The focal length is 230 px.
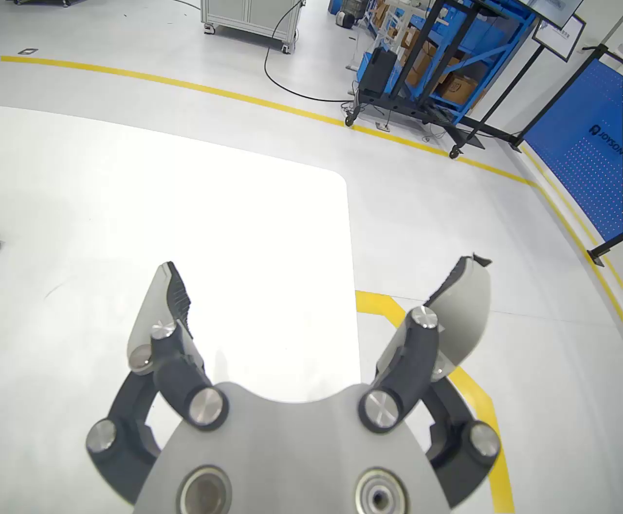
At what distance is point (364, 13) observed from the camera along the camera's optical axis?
4.315 metres

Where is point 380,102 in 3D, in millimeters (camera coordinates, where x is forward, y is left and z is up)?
(1856, -675, 1217)

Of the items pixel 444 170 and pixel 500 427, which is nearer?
pixel 500 427

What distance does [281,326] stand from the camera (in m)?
0.275

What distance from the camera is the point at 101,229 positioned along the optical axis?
28.6 cm

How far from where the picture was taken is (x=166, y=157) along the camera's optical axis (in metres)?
0.366

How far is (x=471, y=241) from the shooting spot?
1418mm

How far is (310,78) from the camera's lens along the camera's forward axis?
7.337ft

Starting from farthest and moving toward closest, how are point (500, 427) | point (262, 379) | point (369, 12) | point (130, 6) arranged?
point (369, 12) > point (130, 6) > point (500, 427) > point (262, 379)

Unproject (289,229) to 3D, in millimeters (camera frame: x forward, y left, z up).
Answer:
(348, 15, 29)

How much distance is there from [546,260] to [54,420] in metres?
2.390

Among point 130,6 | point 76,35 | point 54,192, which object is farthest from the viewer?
point 130,6

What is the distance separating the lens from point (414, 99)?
2080mm

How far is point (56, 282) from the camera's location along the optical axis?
245 millimetres

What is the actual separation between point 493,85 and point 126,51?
139.07 inches

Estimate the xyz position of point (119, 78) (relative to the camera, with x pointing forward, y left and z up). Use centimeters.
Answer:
(165.7, 134.9, 130.0)

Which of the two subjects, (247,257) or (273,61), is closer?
(247,257)

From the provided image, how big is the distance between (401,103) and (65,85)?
8.412 feet

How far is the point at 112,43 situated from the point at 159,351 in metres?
3.188

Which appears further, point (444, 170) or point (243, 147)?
point (444, 170)

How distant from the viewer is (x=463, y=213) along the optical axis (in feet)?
5.082

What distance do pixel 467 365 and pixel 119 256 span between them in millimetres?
1309

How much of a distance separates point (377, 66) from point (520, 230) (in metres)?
1.641
